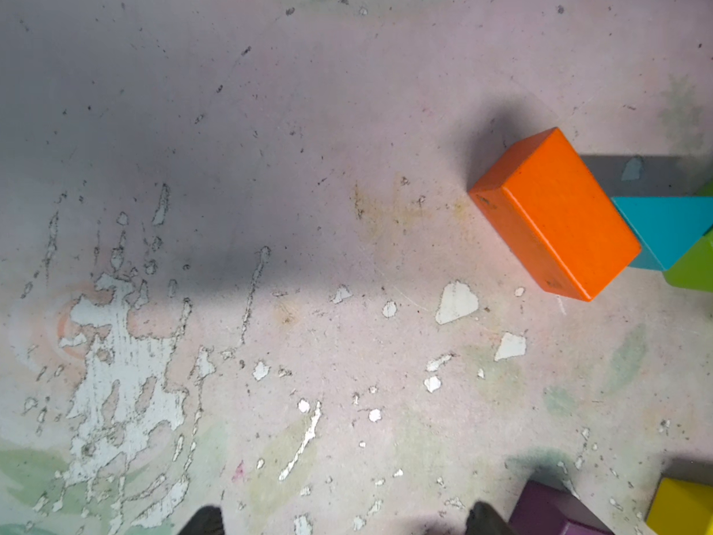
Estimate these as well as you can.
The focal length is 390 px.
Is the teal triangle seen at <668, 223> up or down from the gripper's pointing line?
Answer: Up
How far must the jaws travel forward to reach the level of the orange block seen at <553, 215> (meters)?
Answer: 0.077 m
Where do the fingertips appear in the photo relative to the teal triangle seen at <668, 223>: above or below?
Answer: Below
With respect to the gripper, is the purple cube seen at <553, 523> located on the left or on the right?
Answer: Right
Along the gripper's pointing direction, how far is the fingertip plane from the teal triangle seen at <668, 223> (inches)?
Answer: 3.3 in
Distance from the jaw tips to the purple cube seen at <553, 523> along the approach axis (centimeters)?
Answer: 4.8 cm
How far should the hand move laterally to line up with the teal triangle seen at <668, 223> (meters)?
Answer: 0.126 m to the right
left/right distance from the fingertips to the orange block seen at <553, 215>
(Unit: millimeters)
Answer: 77 mm to the right
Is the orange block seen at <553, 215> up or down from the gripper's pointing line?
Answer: Up
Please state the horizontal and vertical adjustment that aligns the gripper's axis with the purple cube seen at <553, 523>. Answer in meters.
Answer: 0.094 m to the right, 0.084 m down
